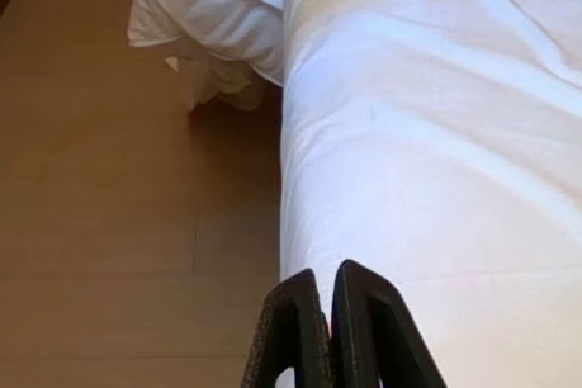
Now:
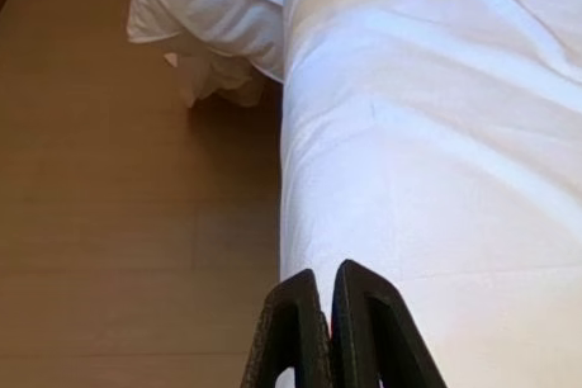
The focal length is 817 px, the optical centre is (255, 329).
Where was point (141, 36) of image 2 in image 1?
[142, 40]
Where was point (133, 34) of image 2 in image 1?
[134, 39]
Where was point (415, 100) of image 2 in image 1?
[414, 104]
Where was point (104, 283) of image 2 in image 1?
[105, 286]
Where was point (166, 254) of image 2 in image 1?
[167, 257]
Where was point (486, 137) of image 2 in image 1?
[484, 140]
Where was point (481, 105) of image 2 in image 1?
[479, 109]
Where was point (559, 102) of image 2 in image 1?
[558, 105]
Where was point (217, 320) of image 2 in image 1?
[218, 323]
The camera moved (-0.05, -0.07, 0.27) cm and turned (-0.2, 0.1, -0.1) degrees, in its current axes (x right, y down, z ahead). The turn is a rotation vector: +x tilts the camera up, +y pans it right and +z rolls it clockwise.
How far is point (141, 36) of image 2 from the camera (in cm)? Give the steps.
In image 1: (142, 40)
Lens distortion: small
With the camera's turn undone = (142, 40) rotated by (0.2, -0.1, 0.1) degrees = (141, 37)
Shift in y = 37 - 36 = 1 px, too small to triangulate
Depth: about 124.9 cm
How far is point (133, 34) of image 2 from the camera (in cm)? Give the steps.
In image 1: (134, 39)
Lens distortion: small
With the camera's turn undone = (134, 39) rotated by (0.2, -0.1, 0.1) degrees = (133, 35)
Shift in y = 35 - 34 = 1 px, too small to triangulate
Depth: about 124.8 cm
